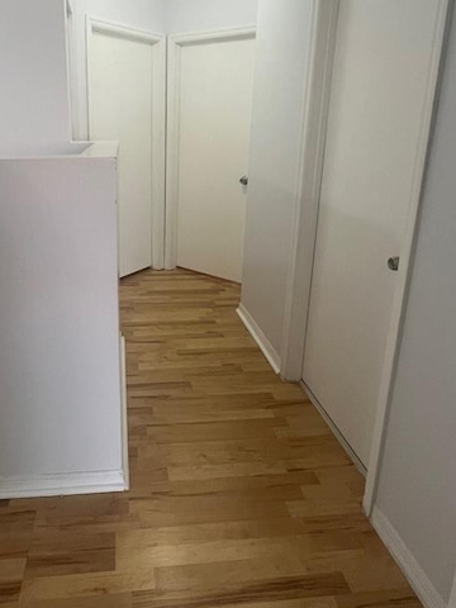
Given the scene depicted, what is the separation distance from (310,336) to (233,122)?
5.95ft

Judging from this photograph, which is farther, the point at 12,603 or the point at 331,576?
the point at 331,576

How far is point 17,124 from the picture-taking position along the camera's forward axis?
1775 mm

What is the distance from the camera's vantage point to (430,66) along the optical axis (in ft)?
3.70

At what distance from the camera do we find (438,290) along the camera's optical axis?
1.24m

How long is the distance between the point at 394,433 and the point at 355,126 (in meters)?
1.12

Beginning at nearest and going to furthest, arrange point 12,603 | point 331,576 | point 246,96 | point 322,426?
point 12,603, point 331,576, point 322,426, point 246,96

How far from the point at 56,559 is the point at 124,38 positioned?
3.16 meters

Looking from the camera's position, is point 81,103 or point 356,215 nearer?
point 356,215

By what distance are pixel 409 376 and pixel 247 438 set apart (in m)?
0.81

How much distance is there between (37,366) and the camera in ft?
4.60

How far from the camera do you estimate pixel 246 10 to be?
2.62 m

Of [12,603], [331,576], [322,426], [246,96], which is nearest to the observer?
[12,603]

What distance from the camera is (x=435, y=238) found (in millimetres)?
1228

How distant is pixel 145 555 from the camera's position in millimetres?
1453

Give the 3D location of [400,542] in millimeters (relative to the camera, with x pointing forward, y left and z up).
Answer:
(1561, -511, -713)

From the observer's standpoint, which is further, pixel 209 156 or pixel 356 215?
pixel 209 156

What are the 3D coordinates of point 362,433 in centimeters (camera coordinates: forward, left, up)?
(185, -50, -48)

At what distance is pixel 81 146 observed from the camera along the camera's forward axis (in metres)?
1.88

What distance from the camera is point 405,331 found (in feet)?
4.63

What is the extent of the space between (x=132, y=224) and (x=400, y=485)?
8.47 feet

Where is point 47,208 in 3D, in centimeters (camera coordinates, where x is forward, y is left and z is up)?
(117, 58, 31)

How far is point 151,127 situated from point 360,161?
2188 mm
